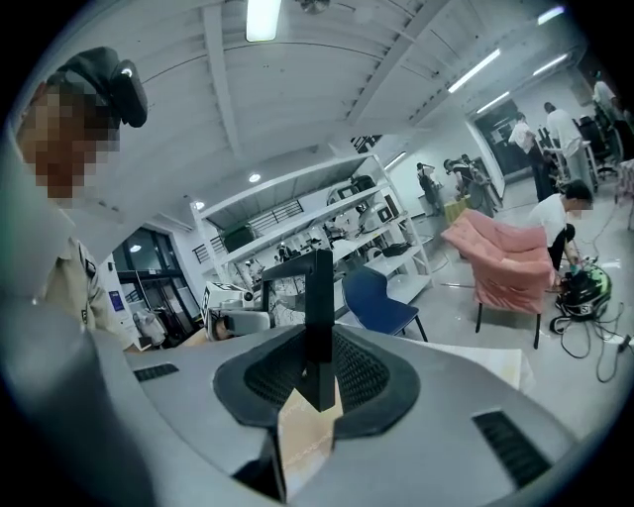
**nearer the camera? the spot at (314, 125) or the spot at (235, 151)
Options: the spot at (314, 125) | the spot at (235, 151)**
the spot at (235, 151)

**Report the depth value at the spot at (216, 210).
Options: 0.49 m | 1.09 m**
1.09 m

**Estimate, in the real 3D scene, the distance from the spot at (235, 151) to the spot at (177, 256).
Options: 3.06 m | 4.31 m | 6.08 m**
6.08 m

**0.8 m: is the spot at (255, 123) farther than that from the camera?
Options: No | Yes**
Yes

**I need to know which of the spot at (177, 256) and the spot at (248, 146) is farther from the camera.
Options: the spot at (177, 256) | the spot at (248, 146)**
the spot at (177, 256)

